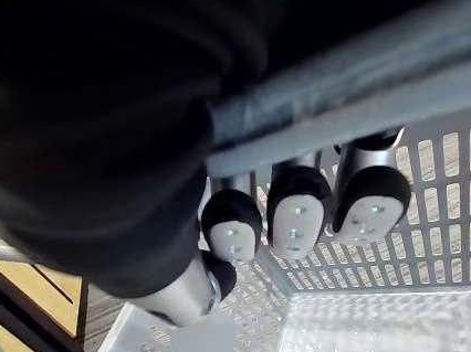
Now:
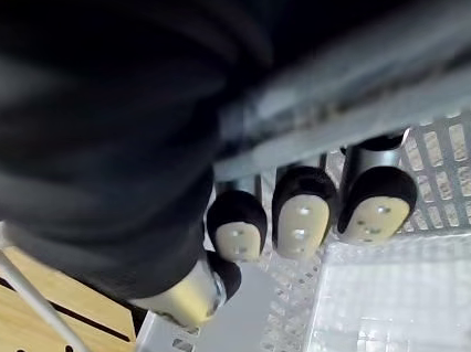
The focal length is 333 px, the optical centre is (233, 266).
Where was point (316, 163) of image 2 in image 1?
on the gripper
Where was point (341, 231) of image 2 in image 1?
on the gripper
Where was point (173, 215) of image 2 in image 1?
on the gripper
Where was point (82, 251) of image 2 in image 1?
on the gripper
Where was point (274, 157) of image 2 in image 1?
on the gripper
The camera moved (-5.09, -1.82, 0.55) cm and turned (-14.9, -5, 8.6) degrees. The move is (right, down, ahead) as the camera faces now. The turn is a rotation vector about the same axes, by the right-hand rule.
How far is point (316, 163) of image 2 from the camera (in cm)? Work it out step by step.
In image 1: it moves with the camera, so can't triangulate
Estimated depth ~ 8.6 cm
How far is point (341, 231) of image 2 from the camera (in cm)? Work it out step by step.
In image 1: it moves with the camera, so can't triangulate
Estimated depth ~ 10.4 cm
